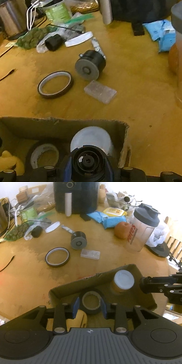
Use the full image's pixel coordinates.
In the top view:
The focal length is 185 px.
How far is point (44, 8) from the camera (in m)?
0.60
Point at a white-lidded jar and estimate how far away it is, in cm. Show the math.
Position in the image: (92, 138)
Edges: (72, 138), (112, 141)
Size in pixels = sqrt((112 - 72)^2 + (141 - 138)^2) = 40 px
True size: about 5.4 cm
Distance = focal length * true size / size in pixels = 185 * 5.4 / 40 = 25.0 cm
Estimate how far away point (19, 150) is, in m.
0.34
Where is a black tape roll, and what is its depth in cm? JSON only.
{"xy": [44, 154], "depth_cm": 31.8}
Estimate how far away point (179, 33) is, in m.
0.20
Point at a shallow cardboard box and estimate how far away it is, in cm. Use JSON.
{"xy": [56, 122], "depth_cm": 26.8}
